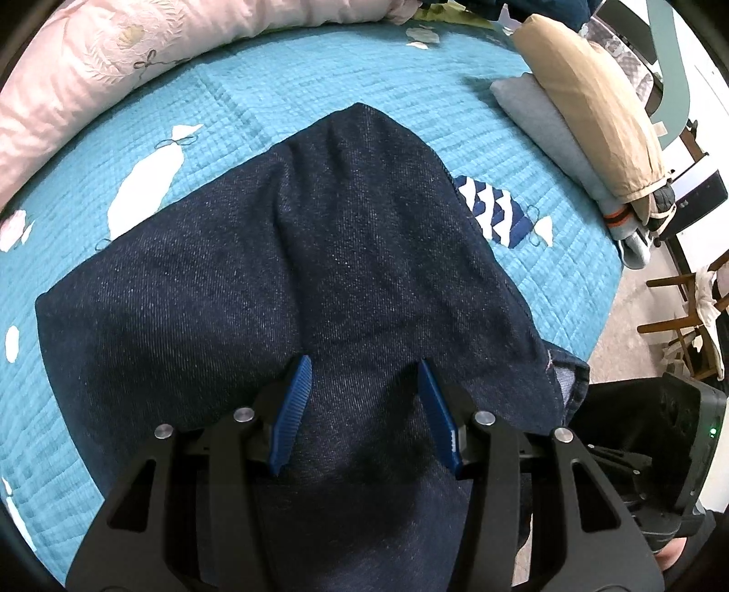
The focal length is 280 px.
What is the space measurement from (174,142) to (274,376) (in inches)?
10.37

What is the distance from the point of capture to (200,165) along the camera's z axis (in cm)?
20.3

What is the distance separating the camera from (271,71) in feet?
0.869

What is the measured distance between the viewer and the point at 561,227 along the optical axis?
0.859 ft

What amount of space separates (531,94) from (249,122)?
1.168ft

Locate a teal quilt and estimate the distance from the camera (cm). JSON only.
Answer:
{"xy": [319, 73], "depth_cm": 27.5}

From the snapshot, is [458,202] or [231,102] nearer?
[458,202]

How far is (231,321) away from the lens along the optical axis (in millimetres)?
121

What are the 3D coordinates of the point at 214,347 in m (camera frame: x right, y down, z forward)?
(-0.071, 0.026, 0.113)

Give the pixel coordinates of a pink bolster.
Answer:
(114, 59)

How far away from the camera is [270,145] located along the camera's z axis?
222 millimetres

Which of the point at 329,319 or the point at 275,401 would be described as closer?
the point at 275,401

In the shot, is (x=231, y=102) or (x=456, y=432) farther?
(x=231, y=102)

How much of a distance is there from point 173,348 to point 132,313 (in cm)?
2.8

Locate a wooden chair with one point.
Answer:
(685, 323)

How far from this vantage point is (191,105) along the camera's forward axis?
8.97 inches

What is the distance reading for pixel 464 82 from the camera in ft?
1.096

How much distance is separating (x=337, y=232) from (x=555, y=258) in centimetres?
23.0

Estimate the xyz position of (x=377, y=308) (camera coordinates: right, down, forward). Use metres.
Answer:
(0.004, 0.009, 0.137)

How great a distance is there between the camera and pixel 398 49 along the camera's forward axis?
0.334 m
